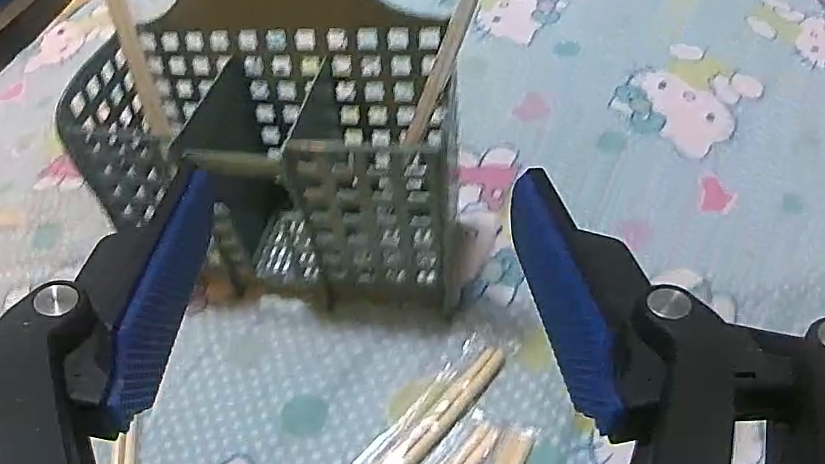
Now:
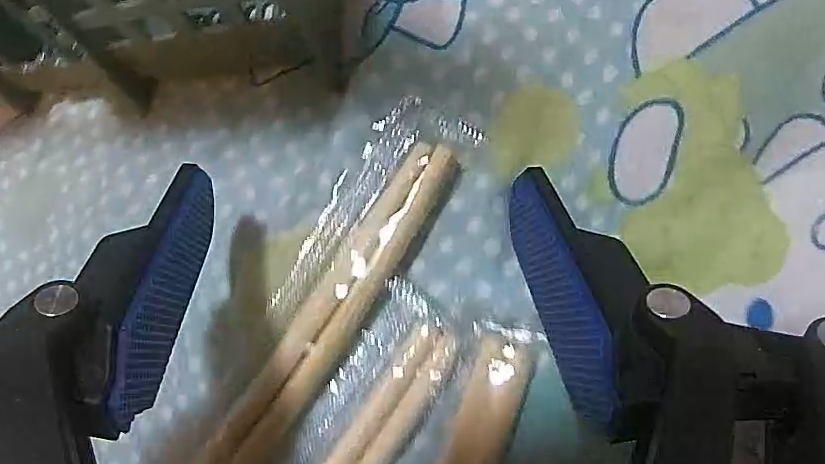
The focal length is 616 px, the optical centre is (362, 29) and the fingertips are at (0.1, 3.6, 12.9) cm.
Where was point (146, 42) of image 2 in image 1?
[353, 278]
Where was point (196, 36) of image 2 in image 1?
[382, 281]
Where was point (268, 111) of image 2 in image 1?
[409, 324]
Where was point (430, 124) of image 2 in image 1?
[495, 340]
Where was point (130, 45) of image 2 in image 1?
[342, 277]
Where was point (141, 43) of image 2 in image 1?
[349, 278]
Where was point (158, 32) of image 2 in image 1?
[363, 275]
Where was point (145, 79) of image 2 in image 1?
[335, 294]
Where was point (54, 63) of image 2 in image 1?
[283, 274]
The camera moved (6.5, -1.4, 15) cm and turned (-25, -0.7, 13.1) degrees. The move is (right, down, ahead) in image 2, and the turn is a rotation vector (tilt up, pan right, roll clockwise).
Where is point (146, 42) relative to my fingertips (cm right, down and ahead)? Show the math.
Match in image 1: (353, 278)
Lens distortion: small
Corrected for the turn = (353, 278) rotated by (25, 0.7, -13.1) degrees = (384, -6)
Shift in x = 384 − 146 = 238 px
Pixels from centre = 384 − 362 = 22 px
Depth = (focal length × move right − pixels from centre × move ahead) / shift = (616 × 6.5 − 22 × 15) / 238 = (4004 − 330) / 238 = 3674 / 238 = 15.4 cm
Right of the camera ≈ -5.6 cm
Down from the camera ≈ 0.3 cm
From the fingertips = (right, down, depth) − fingertips = (-5.6, 0.3, 15.4) − (0.1, 3.6, 12.9) = (-5.7, -3.3, 2.5) cm
Between the fingers? no
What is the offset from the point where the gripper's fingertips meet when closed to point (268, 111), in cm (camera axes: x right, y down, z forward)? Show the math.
Match in image 1: (409, 324)
Lens distortion: too large to triangulate
Estimated depth ≈ 14.6 cm
Right of the camera = (x − centre x) × depth / focal length = (268 − 362) × 14.6 / 616 = -2.2 cm
Down from the camera = (y − centre y) × depth / focal length = (111 − 29) × 14.6 / 616 = 1.9 cm
From the fingertips = (right, down, depth) − fingertips = (-2.2, 1.9, 14.6) − (0.1, 3.6, 12.9) = (-2.3, -1.7, 1.7) cm
Between the fingers? no
